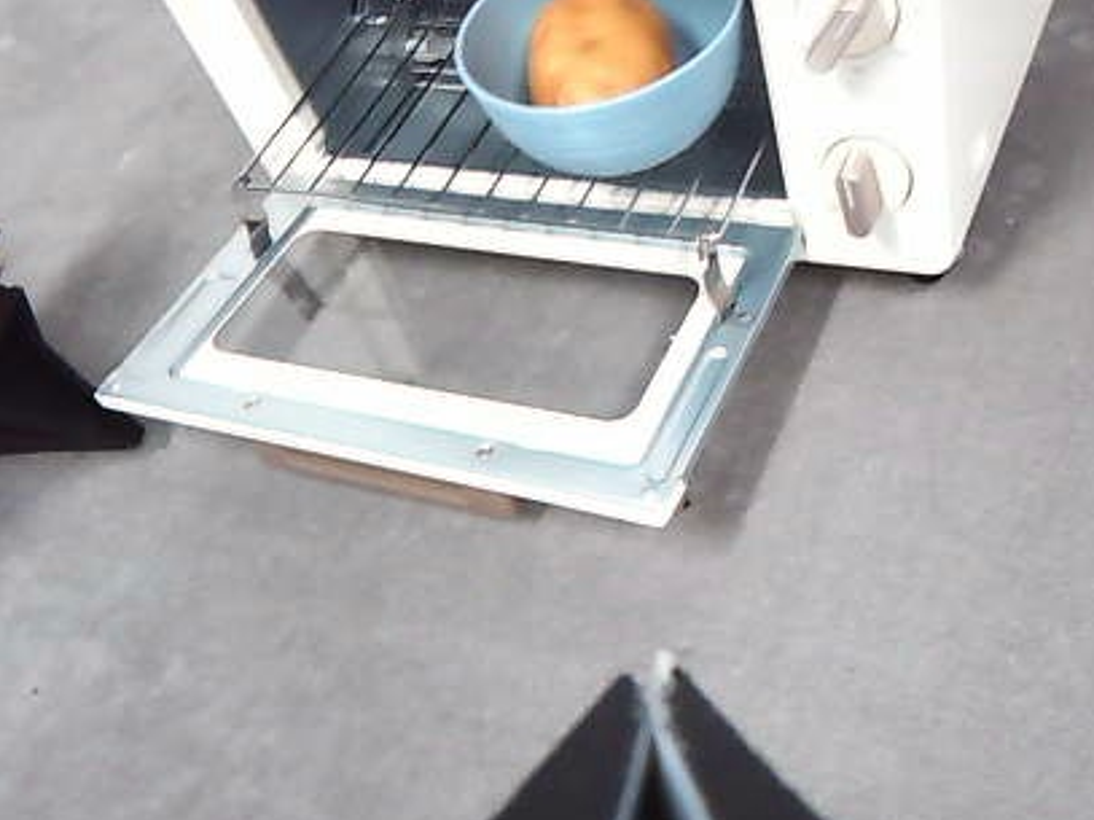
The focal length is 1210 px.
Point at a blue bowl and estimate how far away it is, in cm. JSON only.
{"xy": [619, 135], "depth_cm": 47.4}
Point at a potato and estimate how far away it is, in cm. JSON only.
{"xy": [600, 47], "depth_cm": 47.2}
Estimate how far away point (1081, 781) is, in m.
0.400
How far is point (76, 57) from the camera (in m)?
0.852
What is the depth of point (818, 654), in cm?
44.9
